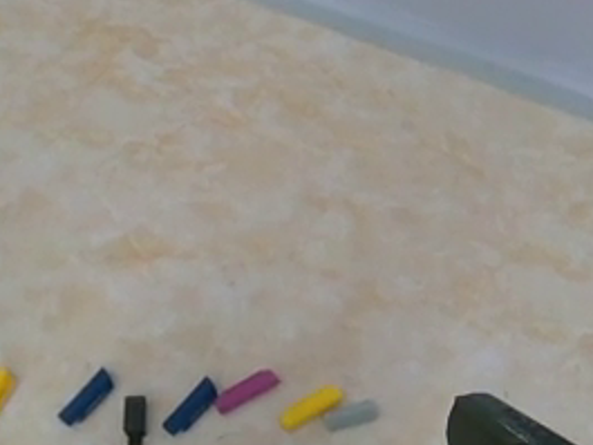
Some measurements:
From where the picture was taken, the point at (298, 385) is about 55.6 centimeters away.
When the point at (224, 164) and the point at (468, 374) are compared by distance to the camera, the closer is the point at (468, 374).
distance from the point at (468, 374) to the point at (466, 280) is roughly 6.9 centimeters
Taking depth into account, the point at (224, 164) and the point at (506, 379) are 25.2 centimeters apart.
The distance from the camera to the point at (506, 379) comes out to 55.9 centimeters.
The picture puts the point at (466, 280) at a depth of 59.8 centimeters.
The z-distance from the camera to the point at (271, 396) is 55.1 centimeters.
